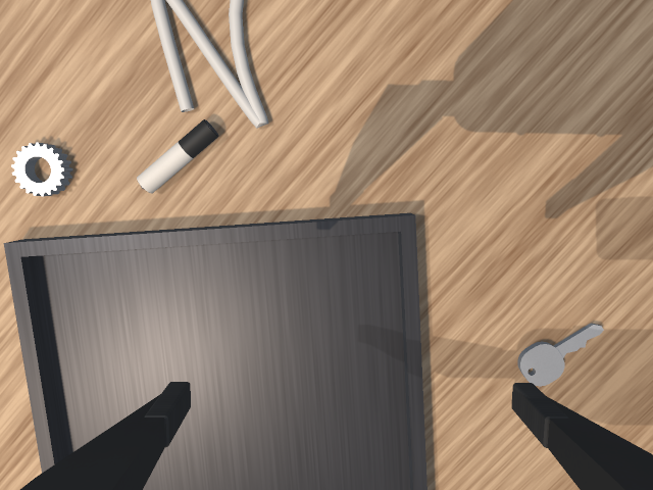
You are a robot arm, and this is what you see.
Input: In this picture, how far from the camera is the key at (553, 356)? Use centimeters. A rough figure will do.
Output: About 25 cm
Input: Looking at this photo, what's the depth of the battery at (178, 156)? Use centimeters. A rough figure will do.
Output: About 23 cm
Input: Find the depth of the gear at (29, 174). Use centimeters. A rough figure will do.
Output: About 24 cm
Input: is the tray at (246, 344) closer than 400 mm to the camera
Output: Yes
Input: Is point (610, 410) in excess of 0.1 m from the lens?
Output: Yes
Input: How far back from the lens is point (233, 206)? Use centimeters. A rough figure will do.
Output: About 25 cm
